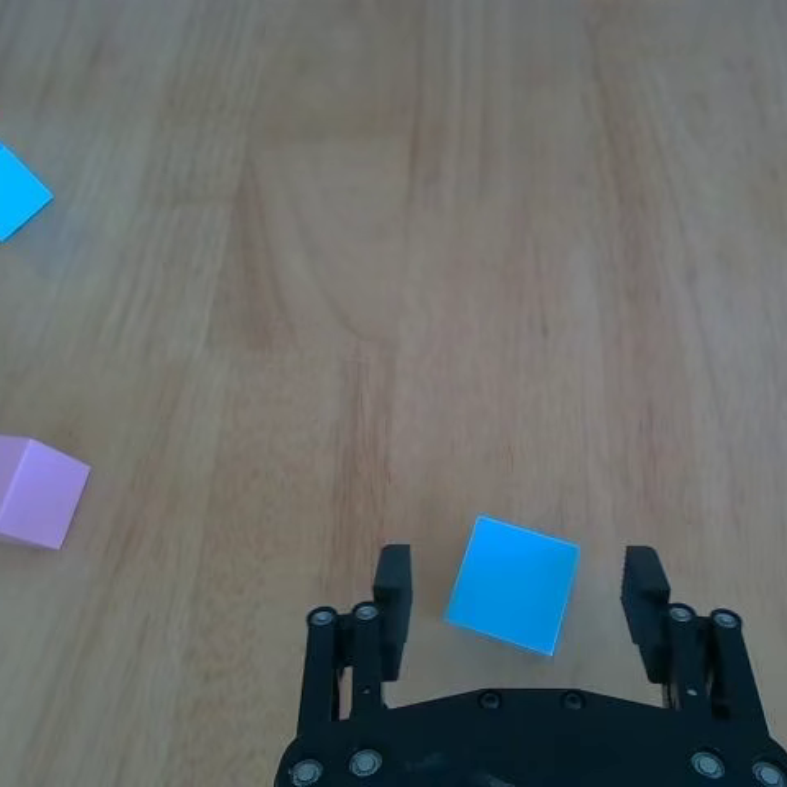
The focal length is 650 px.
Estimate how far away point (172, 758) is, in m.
0.193
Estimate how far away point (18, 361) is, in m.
0.254
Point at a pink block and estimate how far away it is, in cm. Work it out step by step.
Position in the image: (18, 487)
Edge pixels: (5, 540), (22, 438)
Apparent size = sqrt((22 - 5)**2 + (540 - 438)**2) = 103 px
True size ~ 3.2 cm
Depth = focal length * true size / apparent size = 650 * 3.2 / 103 = 20.2 cm
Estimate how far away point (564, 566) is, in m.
0.177
